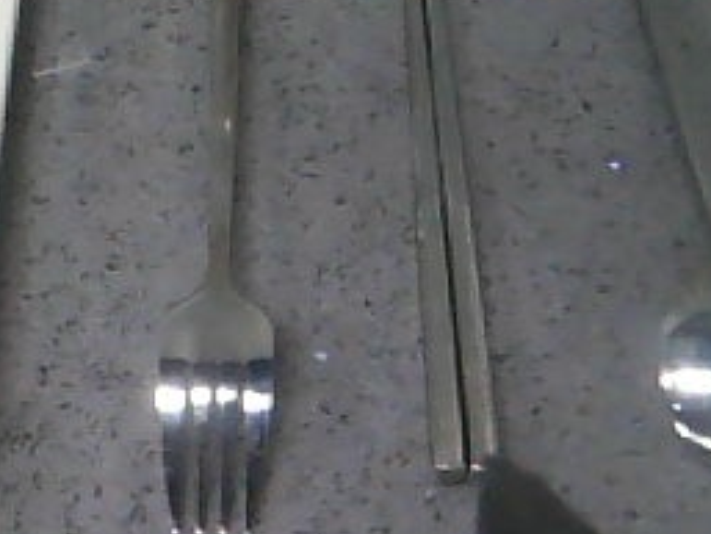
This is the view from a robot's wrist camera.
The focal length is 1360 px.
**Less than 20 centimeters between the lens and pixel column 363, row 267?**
No

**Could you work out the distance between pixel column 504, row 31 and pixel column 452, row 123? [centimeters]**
Just about 3.6 centimeters.

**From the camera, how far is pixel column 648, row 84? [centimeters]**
About 34.4 centimeters.

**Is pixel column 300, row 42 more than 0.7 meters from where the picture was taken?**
No

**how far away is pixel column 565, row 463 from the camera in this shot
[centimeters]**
Depth: 28.6 centimeters.

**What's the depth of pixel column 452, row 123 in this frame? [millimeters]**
Pixel column 452, row 123 sits about 330 millimeters away.

